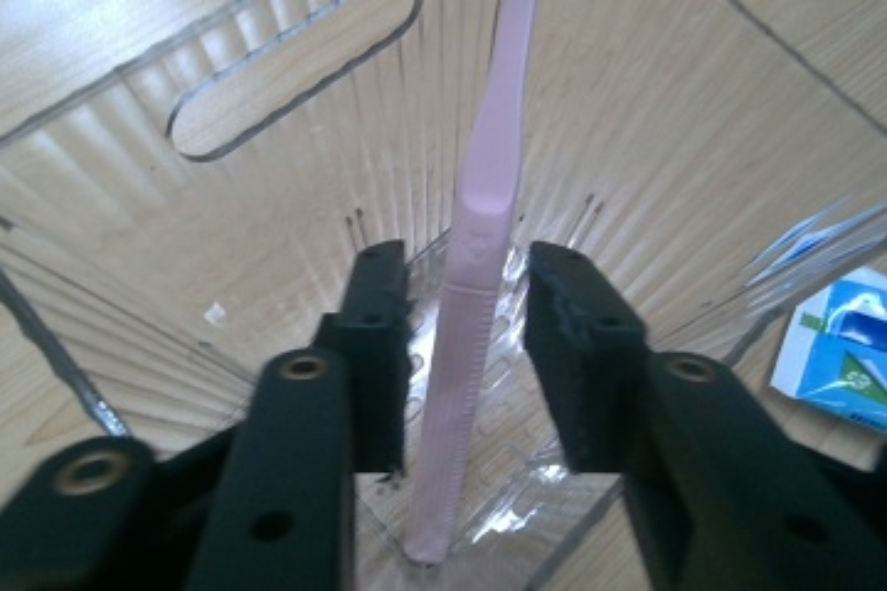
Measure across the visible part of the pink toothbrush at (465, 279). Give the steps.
Actual span: about 1.0 cm
Endpoints: (443, 276), (499, 286)
Span in the image = sqrt((499 - 443)^2 + (286 - 276)^2) = 57 px
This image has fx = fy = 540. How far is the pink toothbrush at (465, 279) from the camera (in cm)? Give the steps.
Depth = focal length * actual span / span in the image = 540 * 1.0 / 57 = 9.5 cm
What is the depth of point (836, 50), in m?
0.23
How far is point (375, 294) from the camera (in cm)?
8.9
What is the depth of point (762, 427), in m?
0.06
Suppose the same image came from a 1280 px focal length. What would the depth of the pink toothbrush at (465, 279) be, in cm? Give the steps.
Depth = focal length * actual span / span in the image = 1280 * 1.0 / 57 = 22.5 cm
